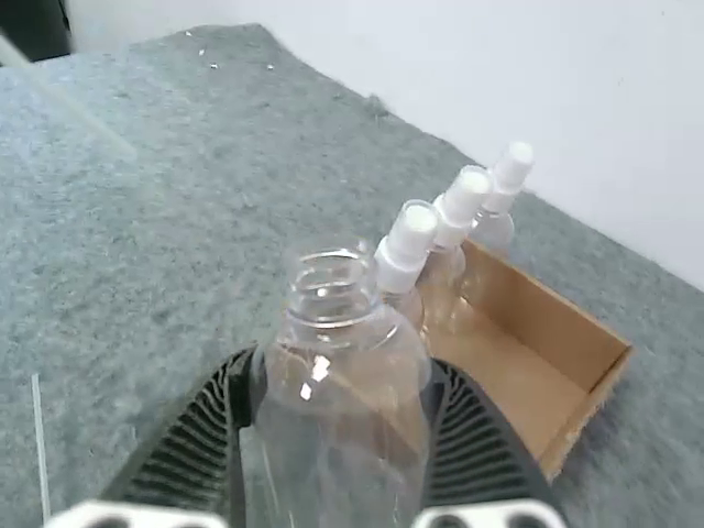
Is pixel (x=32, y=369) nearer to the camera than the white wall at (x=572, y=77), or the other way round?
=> pixel (x=32, y=369)
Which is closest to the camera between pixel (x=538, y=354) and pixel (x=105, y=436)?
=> pixel (x=105, y=436)
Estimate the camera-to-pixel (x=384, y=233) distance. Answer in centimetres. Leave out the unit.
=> 43.0
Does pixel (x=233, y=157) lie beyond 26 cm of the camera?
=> Yes.
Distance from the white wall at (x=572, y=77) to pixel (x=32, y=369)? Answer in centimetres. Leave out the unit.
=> 46.1
